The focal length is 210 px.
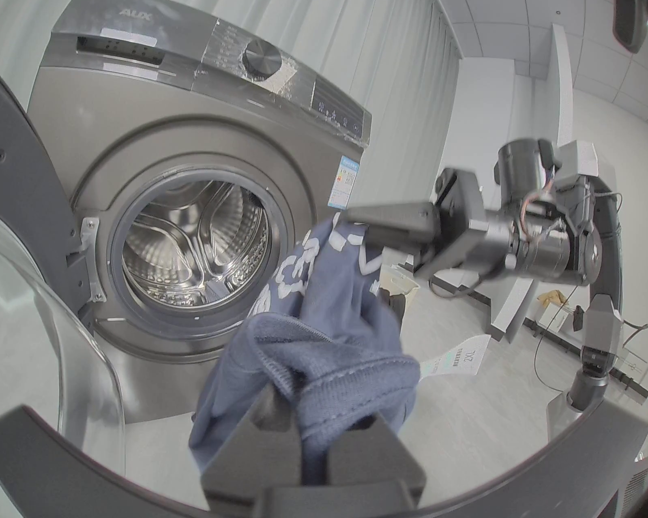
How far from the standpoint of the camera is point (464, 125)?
1867 mm

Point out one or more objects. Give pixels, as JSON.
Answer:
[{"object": "cloth", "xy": [325, 311]}]

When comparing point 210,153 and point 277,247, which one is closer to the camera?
point 210,153

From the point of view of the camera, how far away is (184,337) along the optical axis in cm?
34.7

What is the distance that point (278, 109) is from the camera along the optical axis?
0.278 meters

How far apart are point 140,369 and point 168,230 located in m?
0.366

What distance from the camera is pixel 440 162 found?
6.998 ft

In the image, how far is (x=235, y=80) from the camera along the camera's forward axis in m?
0.214

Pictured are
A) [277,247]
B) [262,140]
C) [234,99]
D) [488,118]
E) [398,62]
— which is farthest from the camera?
[488,118]

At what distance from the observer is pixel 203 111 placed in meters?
0.214

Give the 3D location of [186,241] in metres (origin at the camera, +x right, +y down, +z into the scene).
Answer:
(-0.399, -0.044, 0.539)

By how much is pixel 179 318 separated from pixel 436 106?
8.236ft

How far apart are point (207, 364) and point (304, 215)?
0.398m

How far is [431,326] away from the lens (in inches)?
54.46

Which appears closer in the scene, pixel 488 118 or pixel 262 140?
pixel 262 140

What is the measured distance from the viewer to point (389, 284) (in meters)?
1.106

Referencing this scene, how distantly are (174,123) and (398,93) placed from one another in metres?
1.625

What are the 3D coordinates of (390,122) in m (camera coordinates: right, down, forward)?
(0.495, -0.972, 1.301)
